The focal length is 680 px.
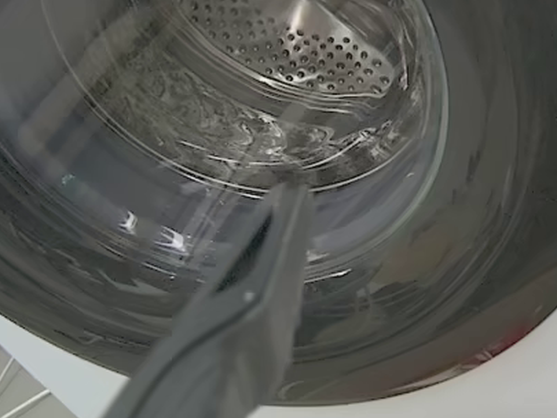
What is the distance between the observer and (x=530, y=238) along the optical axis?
0.380m

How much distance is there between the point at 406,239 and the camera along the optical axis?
0.437 meters

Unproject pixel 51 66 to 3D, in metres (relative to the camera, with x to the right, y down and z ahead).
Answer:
(-0.146, -0.095, 0.484)

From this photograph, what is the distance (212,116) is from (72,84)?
93 mm

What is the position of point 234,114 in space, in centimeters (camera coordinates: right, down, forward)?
(-3.0, -6.7, 48.7)

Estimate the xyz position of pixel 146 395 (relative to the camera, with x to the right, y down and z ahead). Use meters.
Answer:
(-0.015, 0.021, 0.085)

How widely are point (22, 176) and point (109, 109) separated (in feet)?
0.236

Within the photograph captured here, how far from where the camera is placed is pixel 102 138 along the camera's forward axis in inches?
20.32

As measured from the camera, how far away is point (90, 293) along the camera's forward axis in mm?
537

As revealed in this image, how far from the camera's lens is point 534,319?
1.349 ft

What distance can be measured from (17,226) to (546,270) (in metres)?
0.359

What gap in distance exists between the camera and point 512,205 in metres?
0.374

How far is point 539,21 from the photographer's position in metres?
0.294

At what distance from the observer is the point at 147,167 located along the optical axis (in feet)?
1.722

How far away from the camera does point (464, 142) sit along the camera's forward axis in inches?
14.68

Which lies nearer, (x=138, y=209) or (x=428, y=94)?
(x=428, y=94)

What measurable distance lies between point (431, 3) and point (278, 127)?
0.585 ft

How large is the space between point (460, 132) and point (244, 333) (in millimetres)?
301

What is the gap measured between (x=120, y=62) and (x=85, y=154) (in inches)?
2.93
